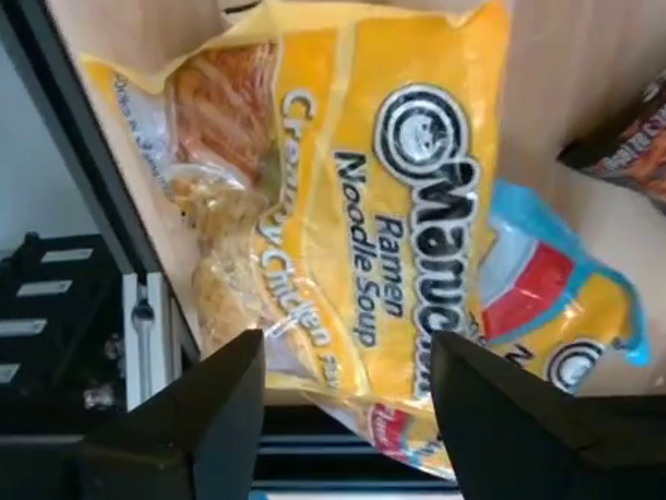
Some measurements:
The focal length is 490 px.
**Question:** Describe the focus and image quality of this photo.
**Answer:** The image is somewhat soft and blurry, though the large print is still readable.

**Question:** For the fingers to point straight at the yellow packet @ (342, 206), how much horizontal and vertical travel is needed (centimeters)? A rough figure will do. Digits only. Positive means right and up.
**Answer:** [0, 3]

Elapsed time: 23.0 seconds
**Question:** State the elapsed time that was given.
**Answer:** 23.0 seconds

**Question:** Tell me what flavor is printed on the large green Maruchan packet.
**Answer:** The large Maruchan packet is yellow, not green, and its flavor is Creamy Chicken.

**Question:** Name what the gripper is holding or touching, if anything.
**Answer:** Possibly a ramen noodle packet; contact is unclear

